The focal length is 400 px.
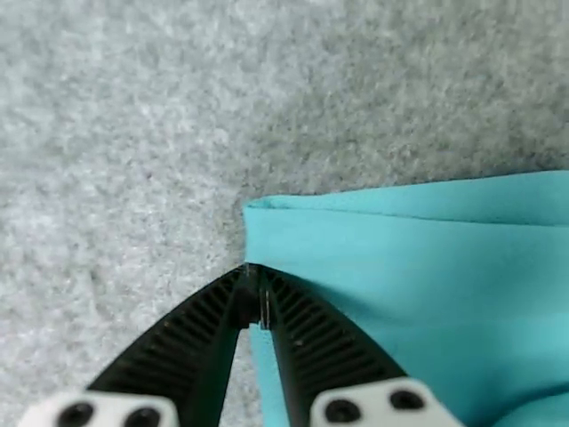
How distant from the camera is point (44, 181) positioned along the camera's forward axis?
113mm

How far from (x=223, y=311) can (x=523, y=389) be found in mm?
98

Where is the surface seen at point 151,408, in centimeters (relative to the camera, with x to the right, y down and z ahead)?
(-2.2, 3.5, 7.2)

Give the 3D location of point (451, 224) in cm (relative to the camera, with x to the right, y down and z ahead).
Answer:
(5.0, 0.4, 11.4)

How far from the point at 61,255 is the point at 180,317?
1.82 inches

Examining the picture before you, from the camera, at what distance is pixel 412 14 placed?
10.1 centimetres

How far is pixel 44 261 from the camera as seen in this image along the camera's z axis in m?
0.12

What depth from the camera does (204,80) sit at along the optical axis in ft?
0.35

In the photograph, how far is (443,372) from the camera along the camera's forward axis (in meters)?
0.13

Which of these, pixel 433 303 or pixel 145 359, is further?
pixel 433 303

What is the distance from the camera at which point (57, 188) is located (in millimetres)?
114

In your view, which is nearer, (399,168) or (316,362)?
(316,362)

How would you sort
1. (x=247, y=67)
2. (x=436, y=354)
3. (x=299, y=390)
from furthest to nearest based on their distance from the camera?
1. (x=436, y=354)
2. (x=247, y=67)
3. (x=299, y=390)

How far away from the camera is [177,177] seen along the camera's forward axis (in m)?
0.11

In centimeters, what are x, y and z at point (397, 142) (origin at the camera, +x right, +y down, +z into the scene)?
(3.4, -1.8, 11.1)

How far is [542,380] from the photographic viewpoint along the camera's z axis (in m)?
0.13

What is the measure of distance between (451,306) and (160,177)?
93 mm

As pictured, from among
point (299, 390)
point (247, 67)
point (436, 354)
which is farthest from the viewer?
point (436, 354)

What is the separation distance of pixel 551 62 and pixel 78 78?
0.402 ft

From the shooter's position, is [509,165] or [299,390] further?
[509,165]

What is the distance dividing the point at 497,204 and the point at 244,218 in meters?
0.07

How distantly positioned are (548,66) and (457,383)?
96 millimetres

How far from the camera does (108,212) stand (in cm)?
11.7
